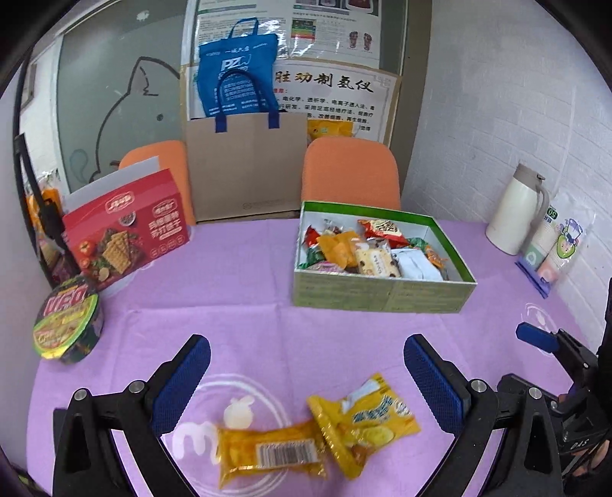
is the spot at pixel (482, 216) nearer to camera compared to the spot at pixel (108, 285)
no

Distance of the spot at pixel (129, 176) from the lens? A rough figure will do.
That's 13 inches.

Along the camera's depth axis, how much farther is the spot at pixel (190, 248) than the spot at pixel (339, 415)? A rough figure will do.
Roughly 9 inches farther from the camera.

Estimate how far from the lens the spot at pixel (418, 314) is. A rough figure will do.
Roughly 13 inches from the viewpoint.

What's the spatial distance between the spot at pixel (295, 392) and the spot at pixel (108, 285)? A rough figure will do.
Just about 15 inches.

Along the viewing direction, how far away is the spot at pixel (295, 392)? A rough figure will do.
I'd estimate 9 inches.

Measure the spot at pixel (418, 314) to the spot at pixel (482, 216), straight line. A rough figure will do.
~25 inches

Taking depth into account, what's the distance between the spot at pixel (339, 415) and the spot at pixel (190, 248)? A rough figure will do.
Roughly 15 inches in a straight line.

